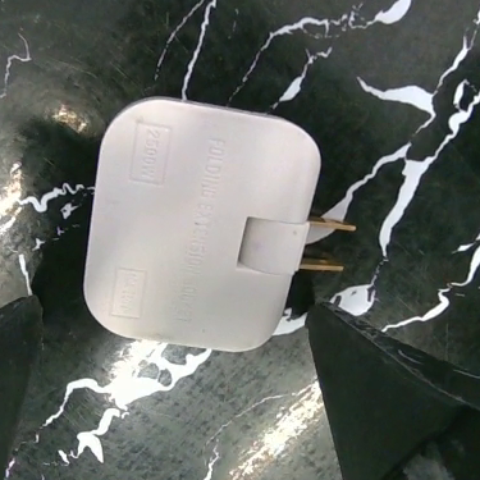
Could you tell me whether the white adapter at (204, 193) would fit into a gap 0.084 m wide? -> yes
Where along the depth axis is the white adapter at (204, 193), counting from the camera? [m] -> ~0.124 m
